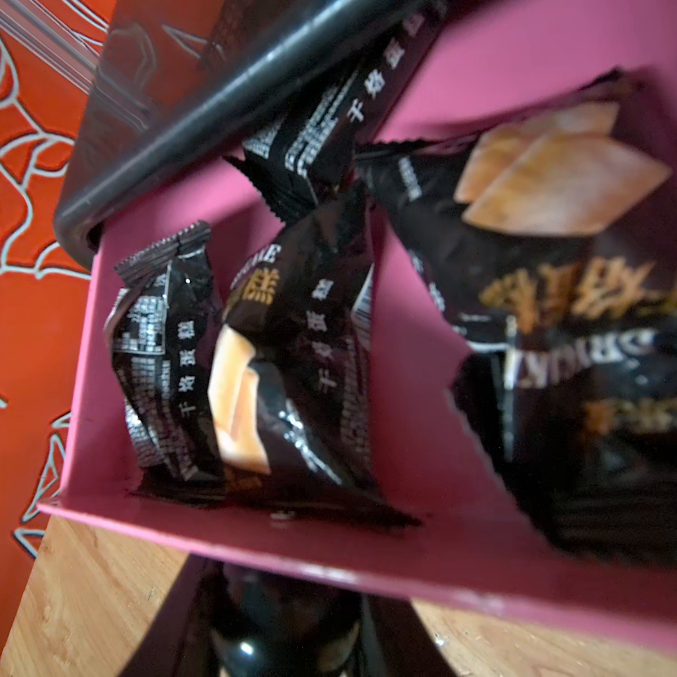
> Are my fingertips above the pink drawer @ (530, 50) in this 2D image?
No
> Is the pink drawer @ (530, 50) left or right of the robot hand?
Right
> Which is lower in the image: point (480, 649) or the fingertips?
Point (480, 649)
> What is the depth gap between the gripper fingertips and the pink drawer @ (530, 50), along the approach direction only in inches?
2.1 inches
